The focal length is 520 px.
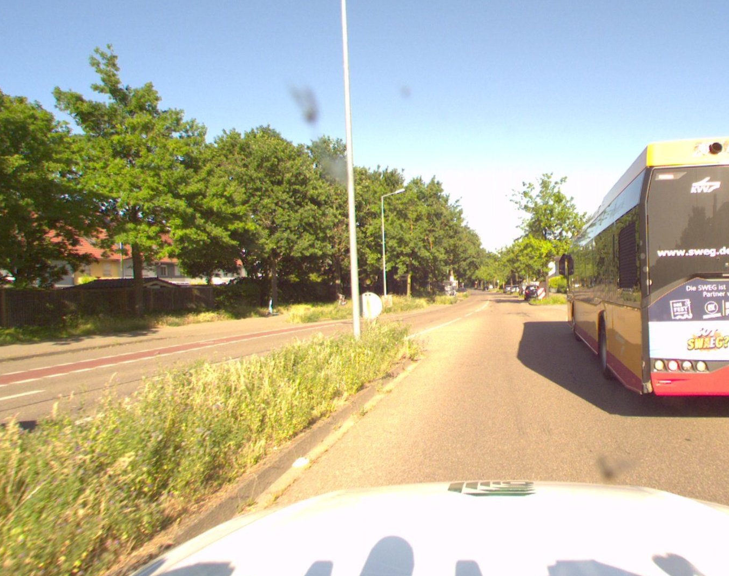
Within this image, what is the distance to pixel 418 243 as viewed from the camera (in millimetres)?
41120

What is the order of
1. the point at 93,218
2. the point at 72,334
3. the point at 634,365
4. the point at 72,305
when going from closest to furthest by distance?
1. the point at 634,365
2. the point at 72,334
3. the point at 72,305
4. the point at 93,218

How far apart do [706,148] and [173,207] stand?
23849 millimetres

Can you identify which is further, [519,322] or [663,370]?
[519,322]

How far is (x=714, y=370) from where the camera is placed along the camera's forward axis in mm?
4542

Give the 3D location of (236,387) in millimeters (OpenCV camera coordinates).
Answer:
(-1285, 1057, 6119)

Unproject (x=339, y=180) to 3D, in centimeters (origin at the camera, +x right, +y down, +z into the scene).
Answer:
(-175, -981, 4997)

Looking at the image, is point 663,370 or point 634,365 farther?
point 634,365

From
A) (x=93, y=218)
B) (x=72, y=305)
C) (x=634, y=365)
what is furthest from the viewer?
(x=93, y=218)

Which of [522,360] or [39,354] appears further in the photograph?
[39,354]

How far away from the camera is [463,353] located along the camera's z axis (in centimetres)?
1191

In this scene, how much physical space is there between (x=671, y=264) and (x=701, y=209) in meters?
0.61

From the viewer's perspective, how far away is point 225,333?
26240mm

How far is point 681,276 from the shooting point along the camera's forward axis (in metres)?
4.64

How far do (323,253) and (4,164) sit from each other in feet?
88.2

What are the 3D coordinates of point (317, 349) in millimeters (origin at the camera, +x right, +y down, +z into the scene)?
(-586, 876, 7954)

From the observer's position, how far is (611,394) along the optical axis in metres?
6.81

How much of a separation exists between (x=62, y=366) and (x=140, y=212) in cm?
1407

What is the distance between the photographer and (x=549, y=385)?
769 cm

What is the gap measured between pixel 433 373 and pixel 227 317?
26947 mm

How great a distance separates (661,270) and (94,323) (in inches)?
1050

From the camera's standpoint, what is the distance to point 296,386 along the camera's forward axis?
22.0ft

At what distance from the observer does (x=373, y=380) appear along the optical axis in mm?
8095
